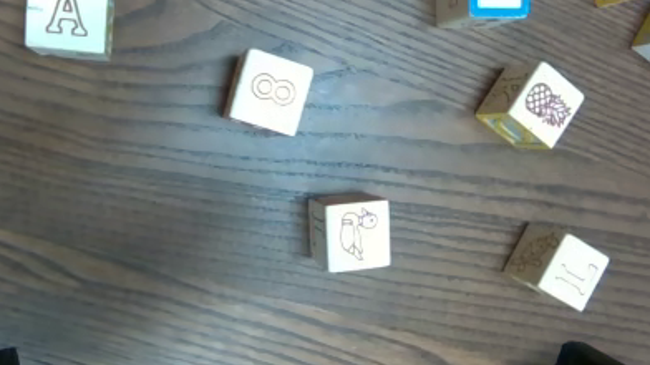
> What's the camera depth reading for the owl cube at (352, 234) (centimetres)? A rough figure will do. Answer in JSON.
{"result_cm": 24}
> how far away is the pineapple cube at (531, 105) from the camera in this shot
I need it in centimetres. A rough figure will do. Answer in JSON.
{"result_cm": 26}
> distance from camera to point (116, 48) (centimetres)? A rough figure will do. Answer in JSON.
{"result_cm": 23}
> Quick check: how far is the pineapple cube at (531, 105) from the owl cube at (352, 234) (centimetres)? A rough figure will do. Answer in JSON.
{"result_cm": 10}
